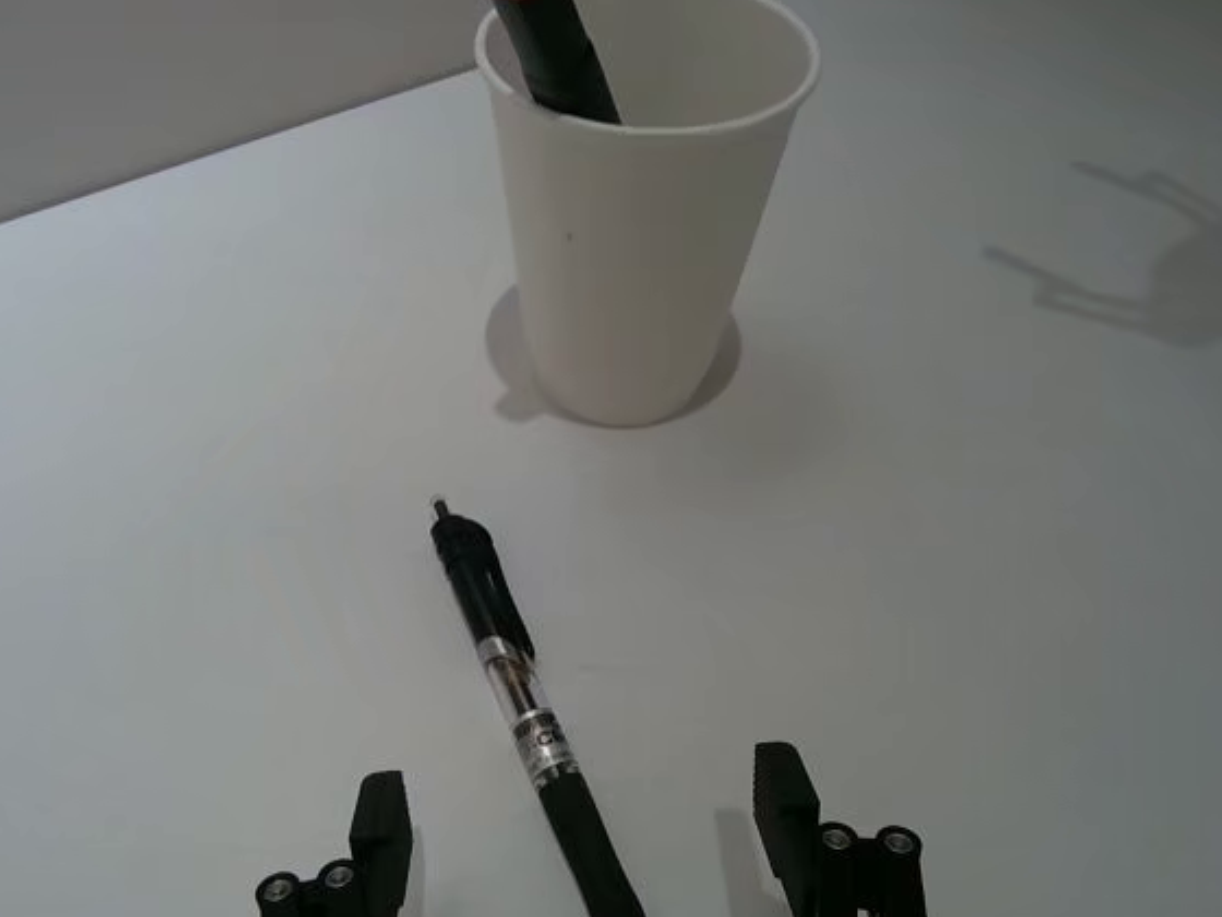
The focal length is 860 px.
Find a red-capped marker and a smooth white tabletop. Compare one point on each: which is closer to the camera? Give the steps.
Red-capped marker: pixel (557, 42), depth: about 18.3 cm
Smooth white tabletop: pixel (108, 533), depth: about 25.8 cm
Depths: 18.3 < 25.8
Closer to the camera: red-capped marker
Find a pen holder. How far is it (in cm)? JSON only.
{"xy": [642, 228], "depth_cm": 22.1}
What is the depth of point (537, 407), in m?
0.296
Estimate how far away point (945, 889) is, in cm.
20.2
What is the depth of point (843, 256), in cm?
36.4
